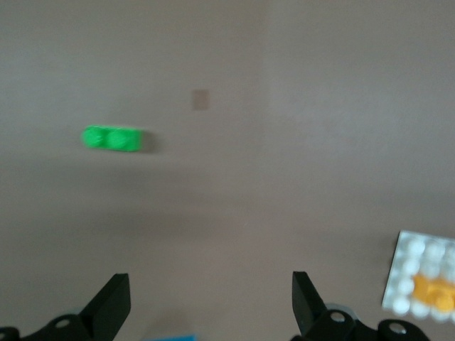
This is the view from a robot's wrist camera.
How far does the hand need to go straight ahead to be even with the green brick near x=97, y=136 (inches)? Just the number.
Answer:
8.1
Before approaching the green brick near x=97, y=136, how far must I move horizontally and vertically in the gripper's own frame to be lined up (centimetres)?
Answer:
16.5 left; 9.3 up
